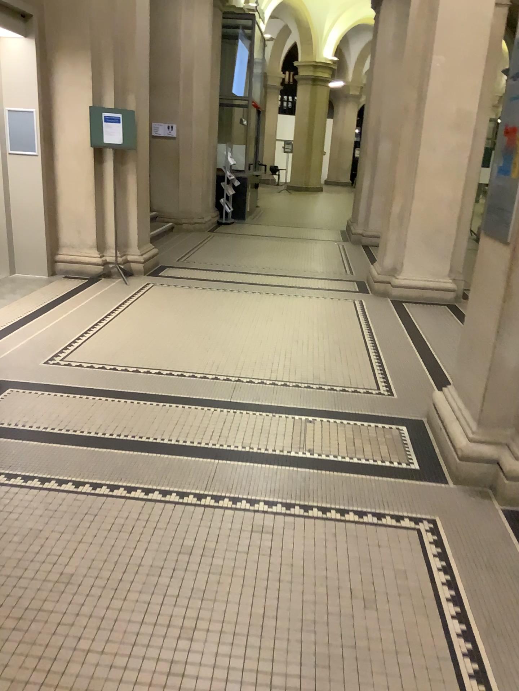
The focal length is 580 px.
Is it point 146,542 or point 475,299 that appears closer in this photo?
point 146,542

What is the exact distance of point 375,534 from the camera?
2.41m

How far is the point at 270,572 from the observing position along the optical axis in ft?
7.09

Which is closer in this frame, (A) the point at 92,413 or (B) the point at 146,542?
(B) the point at 146,542

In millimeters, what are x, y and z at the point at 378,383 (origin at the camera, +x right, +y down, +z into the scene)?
(835, 316, 4000)

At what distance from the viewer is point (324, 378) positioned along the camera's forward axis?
4039mm

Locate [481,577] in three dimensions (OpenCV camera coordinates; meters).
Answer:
(0.85, 0.92, 2.19)

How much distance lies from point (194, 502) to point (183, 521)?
0.45ft

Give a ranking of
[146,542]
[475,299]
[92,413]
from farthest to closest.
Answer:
[92,413]
[475,299]
[146,542]

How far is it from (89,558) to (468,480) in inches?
71.1

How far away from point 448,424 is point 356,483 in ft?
2.12

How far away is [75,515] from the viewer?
2404 mm

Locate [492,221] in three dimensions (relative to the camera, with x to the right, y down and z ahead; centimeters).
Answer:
(117, -58, 288)

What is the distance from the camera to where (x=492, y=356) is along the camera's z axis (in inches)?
108

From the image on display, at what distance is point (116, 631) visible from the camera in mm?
1848

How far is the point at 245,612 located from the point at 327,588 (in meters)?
0.32

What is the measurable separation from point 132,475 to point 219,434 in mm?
598

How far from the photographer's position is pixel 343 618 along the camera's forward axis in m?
1.97

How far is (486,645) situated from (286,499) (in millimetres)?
994

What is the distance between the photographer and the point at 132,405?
11.3ft

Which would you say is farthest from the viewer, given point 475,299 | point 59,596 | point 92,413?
point 92,413

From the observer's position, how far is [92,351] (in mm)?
4270
